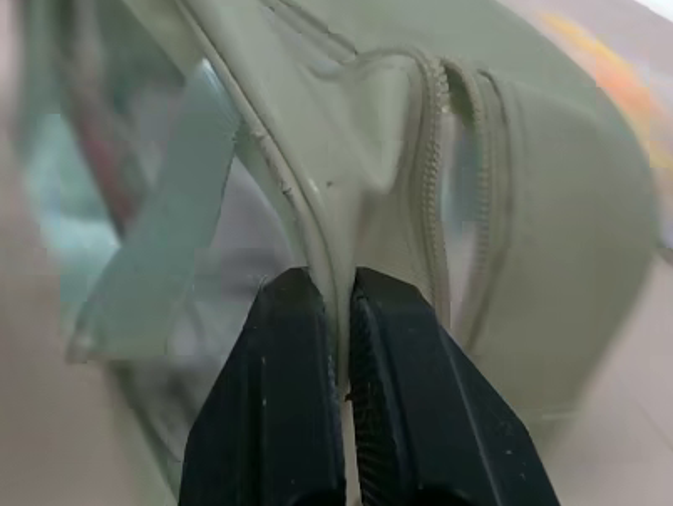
From the lens, the spot at pixel (310, 47) is about 129 millimetres away.
The photo places the spot at pixel (213, 4) at a depth of 112 millimetres.
Measured from the camera, the spot at pixel (431, 156) is 112 millimetres away.
The distance from the spot at pixel (354, 81) to the spot at pixel (431, 156) is 22 millimetres.
The distance from the camera to the spot at pixel (462, 382) comes out to 72 millimetres.
